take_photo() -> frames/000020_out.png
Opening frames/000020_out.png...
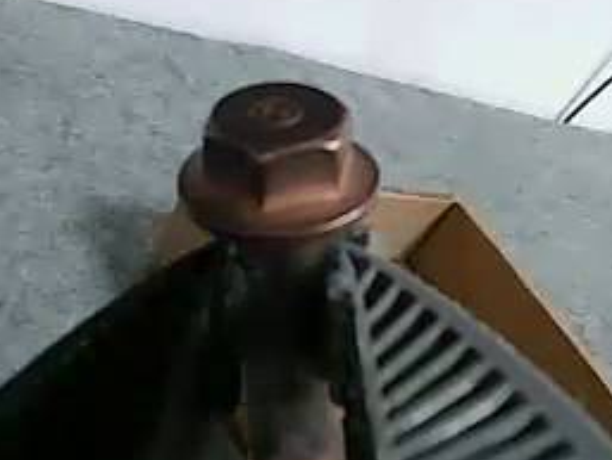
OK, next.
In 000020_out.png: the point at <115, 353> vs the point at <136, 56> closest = the point at <115, 353>
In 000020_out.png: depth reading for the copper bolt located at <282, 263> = 4.4 inches
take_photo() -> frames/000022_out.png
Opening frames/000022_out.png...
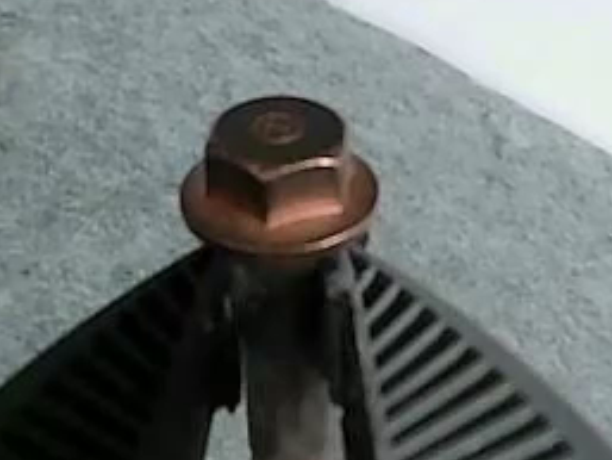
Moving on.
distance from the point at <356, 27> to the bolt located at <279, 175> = 14.1 inches
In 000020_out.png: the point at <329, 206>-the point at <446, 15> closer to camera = the point at <329, 206>
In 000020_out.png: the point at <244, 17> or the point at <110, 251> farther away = the point at <244, 17>
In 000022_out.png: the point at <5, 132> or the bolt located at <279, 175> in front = the bolt located at <279, 175>
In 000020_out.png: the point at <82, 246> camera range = 15.8 inches
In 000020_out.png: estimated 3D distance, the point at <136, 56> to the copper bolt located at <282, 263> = 17.1 inches
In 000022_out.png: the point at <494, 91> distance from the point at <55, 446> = 16.2 inches
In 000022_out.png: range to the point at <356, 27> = 18.2 inches
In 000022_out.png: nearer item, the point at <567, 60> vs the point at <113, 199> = the point at <113, 199>
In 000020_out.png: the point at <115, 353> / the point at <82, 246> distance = 11.6 inches
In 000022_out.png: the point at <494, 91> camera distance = 19.3 inches
